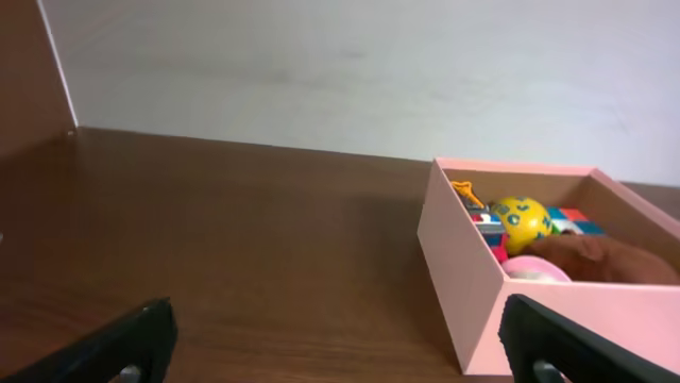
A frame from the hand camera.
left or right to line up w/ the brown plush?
Easy: right.
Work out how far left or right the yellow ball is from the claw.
About 18.9cm to the right, I think.
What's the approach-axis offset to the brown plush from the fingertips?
16.7cm or so.
